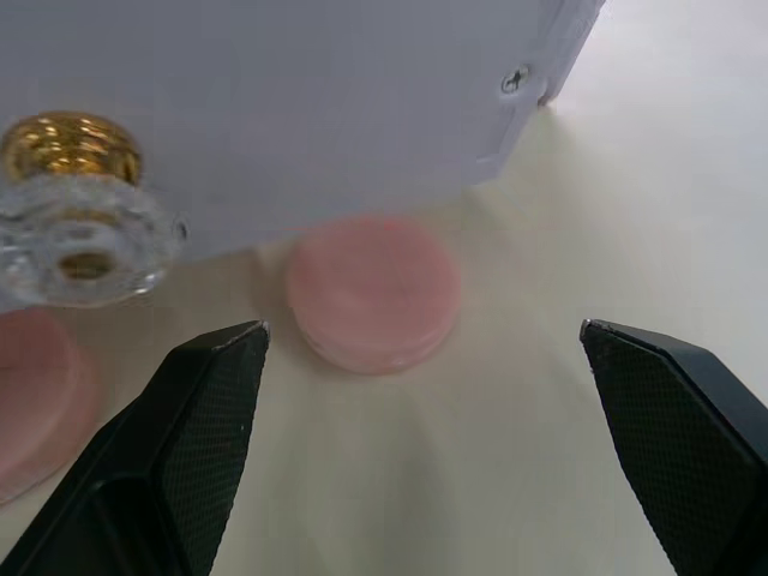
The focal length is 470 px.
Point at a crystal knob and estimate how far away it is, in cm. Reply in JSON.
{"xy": [87, 240], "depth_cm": 6.8}
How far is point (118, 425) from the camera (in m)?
0.063
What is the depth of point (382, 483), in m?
0.124
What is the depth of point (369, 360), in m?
0.144
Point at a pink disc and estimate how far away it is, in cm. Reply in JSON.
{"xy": [375, 291], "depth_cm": 15.7}
